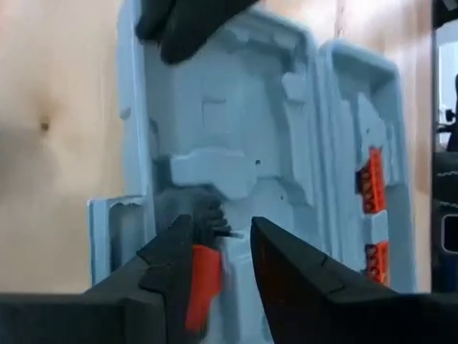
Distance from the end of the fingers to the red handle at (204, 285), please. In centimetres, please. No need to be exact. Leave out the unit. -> 3
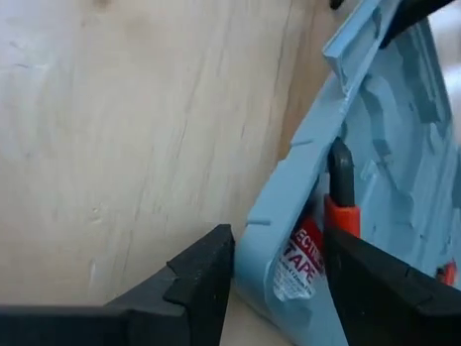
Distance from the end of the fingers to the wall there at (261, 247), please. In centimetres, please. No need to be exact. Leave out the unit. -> 2
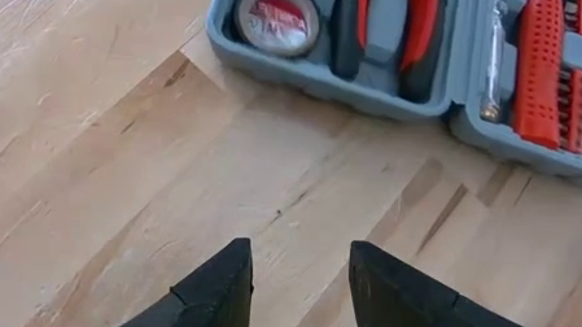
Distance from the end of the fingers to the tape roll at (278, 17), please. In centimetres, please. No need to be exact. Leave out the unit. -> 13
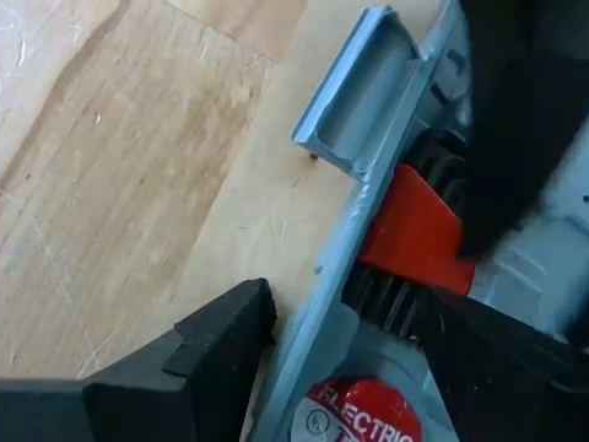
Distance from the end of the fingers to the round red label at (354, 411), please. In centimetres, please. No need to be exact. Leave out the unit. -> 3
